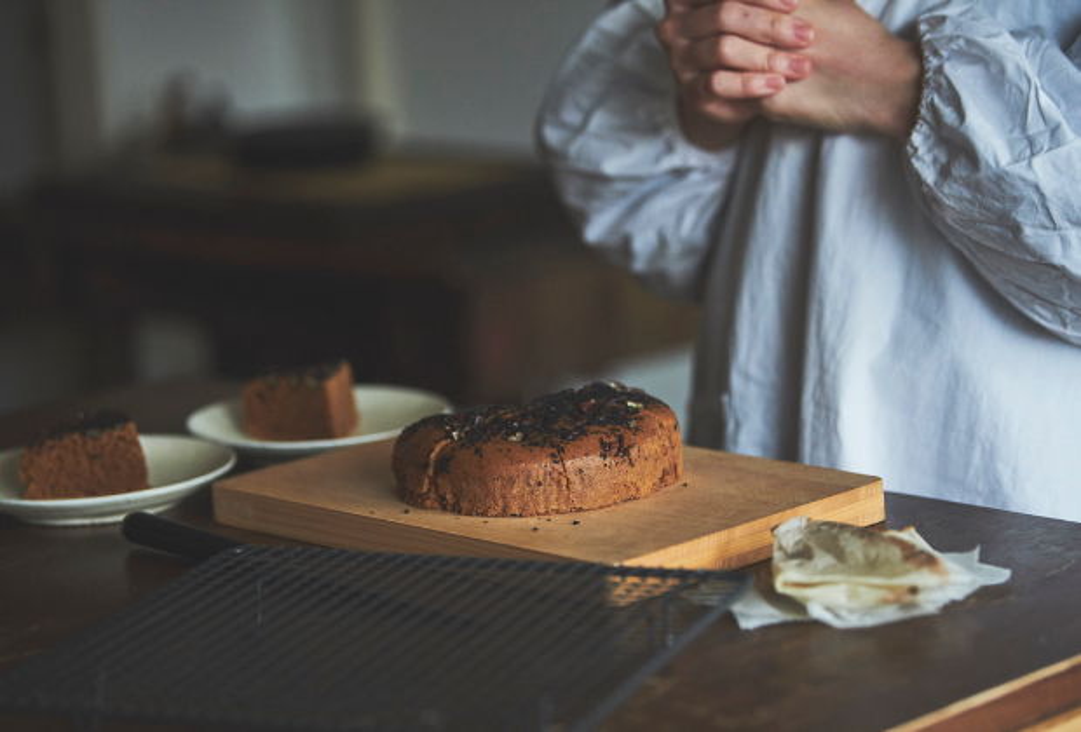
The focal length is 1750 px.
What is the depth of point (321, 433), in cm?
116.1
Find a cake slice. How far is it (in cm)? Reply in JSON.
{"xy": [84, 459], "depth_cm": 104.4}
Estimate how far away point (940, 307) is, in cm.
113.2
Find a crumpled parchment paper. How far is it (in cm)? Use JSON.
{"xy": [858, 576], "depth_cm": 83.0}
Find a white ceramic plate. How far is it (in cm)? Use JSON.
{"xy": [370, 429], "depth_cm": 119.8}
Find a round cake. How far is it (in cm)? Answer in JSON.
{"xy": [543, 455], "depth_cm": 92.0}
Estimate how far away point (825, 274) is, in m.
1.16
